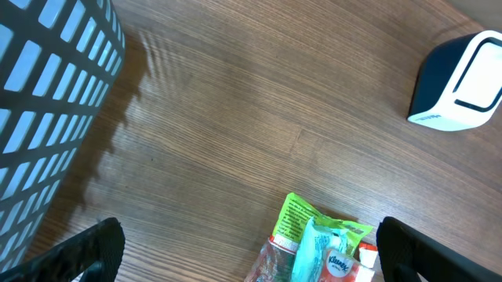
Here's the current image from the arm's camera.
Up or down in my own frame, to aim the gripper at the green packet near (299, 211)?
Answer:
You'd move down.
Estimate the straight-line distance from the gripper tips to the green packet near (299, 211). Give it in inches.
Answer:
10.1 inches in a straight line.
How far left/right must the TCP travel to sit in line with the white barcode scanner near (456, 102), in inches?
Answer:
Around 10.5 inches to the right.
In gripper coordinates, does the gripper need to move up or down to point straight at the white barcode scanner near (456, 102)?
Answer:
You'd move down.
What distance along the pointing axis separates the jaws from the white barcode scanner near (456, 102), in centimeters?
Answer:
24.9 centimeters from the fingertips.
